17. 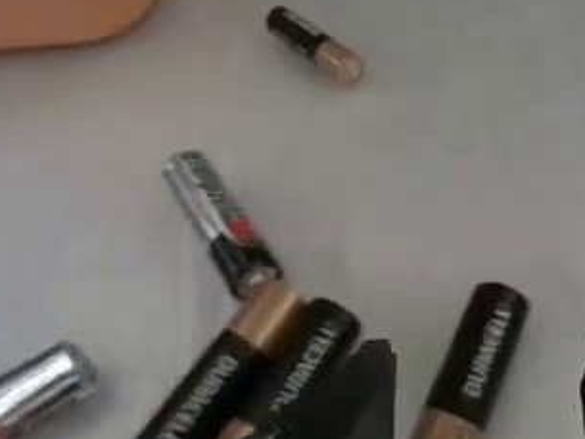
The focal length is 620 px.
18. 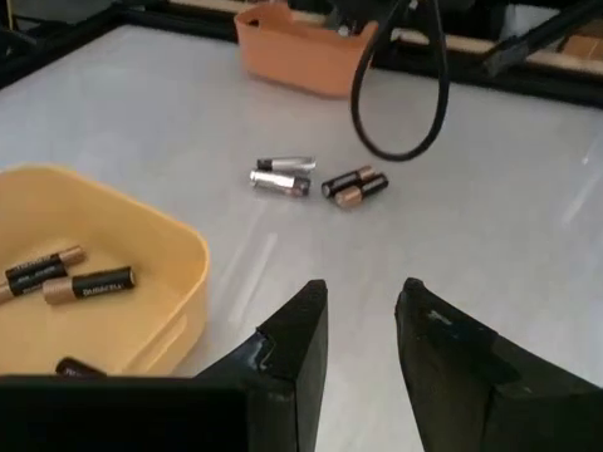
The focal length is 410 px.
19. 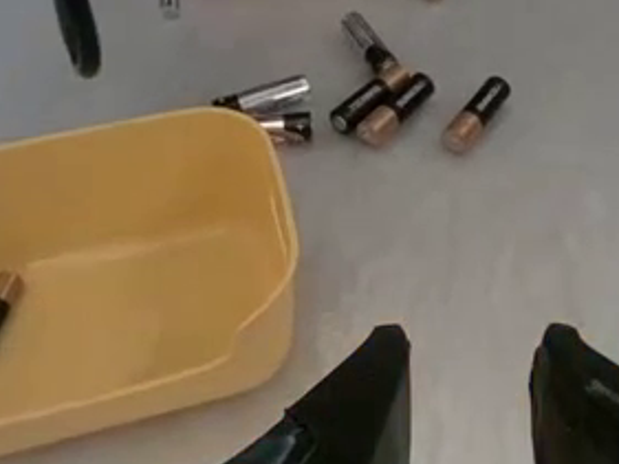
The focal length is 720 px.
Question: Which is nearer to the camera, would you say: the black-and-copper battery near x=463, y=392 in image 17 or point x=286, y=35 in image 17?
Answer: the black-and-copper battery near x=463, y=392 in image 17

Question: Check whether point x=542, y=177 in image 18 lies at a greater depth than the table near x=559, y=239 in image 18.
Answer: yes

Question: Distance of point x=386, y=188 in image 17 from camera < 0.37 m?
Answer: yes

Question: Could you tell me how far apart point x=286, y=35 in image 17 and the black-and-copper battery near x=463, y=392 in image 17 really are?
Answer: 0.145 m

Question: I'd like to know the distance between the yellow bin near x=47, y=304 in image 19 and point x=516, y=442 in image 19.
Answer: 0.190 m

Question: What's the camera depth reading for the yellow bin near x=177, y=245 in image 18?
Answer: 0.225 m

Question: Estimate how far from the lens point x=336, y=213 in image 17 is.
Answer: 0.172 m

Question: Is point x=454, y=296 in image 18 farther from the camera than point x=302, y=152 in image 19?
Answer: no

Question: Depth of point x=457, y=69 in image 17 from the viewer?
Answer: 0.198 m

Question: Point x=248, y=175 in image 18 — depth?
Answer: 0.348 m

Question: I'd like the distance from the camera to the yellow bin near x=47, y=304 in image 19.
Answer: 0.297 m

